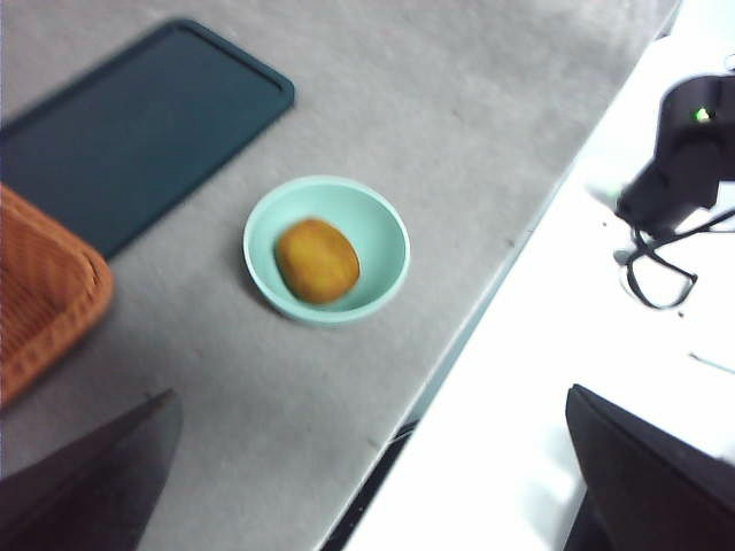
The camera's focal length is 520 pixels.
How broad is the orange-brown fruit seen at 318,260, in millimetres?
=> About 58 mm across.
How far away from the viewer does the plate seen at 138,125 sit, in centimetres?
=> Its depth is about 46.8 cm.
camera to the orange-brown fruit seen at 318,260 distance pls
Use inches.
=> Approximately 15.2 in.
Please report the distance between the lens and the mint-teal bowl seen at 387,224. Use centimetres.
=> It's 41.7 cm away.
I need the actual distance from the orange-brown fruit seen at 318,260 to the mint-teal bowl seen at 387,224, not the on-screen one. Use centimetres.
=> They're about 6.7 cm apart.
